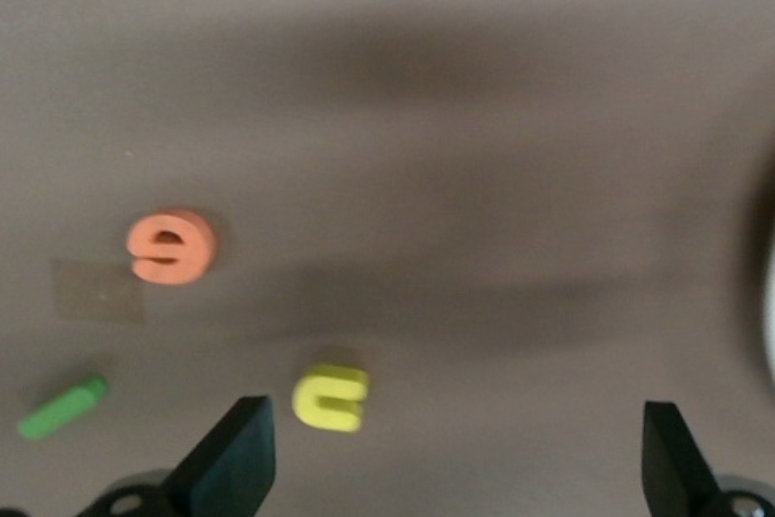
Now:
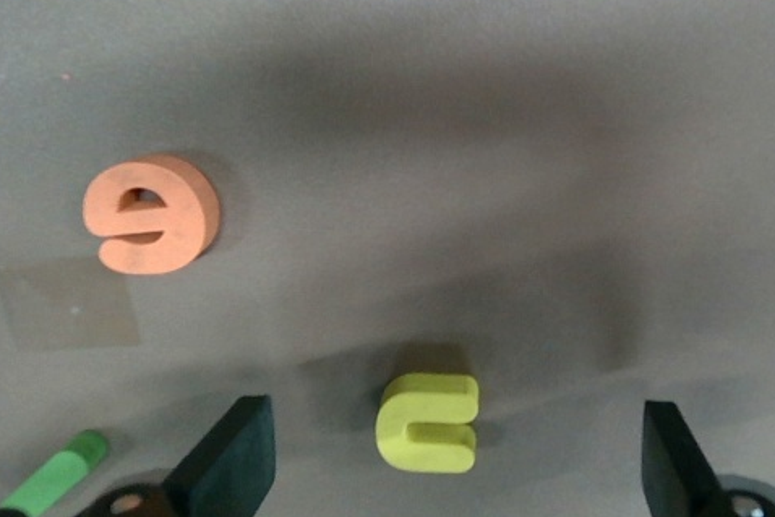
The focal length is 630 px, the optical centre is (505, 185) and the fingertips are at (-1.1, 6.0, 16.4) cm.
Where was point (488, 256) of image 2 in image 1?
[396, 285]
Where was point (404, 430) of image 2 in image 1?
[313, 400]
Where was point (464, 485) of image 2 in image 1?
[349, 439]
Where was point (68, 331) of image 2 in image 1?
[94, 309]
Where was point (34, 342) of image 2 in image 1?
[69, 313]
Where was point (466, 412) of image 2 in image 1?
[356, 393]
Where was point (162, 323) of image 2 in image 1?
[163, 313]
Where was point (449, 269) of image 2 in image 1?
[367, 294]
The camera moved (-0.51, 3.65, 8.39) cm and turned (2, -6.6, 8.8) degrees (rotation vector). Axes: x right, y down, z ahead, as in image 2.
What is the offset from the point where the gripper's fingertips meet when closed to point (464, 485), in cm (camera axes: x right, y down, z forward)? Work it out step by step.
Same point in image 1: (349, 439)
Lens distortion: small, but the parallax is too slight for a reliable depth
Depth ≈ 16.3 cm
Right of the camera = (x - centre x) * depth / focal length = (464 - 505) * 16.3 / 630 = -1.1 cm
Down from the camera = (y - centre y) * depth / focal length = (485 - 185) * 16.3 / 630 = 7.8 cm
Offset = (right, down, depth) - fingertips = (-1.1, 7.8, 16.3) - (-1.1, 6.0, 16.4) = (0.0, 1.8, -0.1) cm
Is that point where the fingertips would close? no
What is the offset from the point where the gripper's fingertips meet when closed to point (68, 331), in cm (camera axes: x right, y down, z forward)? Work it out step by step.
Same point in image 1: (94, 309)
Lens distortion: small
With the camera's turn undone = (94, 309) rotated by (-2, 6.6, -8.8) degrees = (211, 376)
Disparity in x = 211 - 68 = 143 px
Pixels from centre = 211 - 505 = -294 px
Depth = (focal length * move right - pixels from centre * move ahead) / disparity = (630 * (-0.51) - (-294) * 8.39) / 143 = (-321.3 - (-2466.66)) / 143 = 2145.36 / 143 = 15.0 cm
Right of the camera = (x - centre x) * depth / focal length = (68 - 505) * 15.0 / 630 = -10.4 cm
Down from the camera = (y - centre y) * depth / focal length = (331 - 185) * 15.0 / 630 = 3.5 cm
Offset = (right, down, depth) - fingertips = (-10.4, 3.5, 15.0) - (-1.1, 6.0, 16.4) = (-9.3, -2.5, -1.4) cm
Is that point where the fingertips would close? no
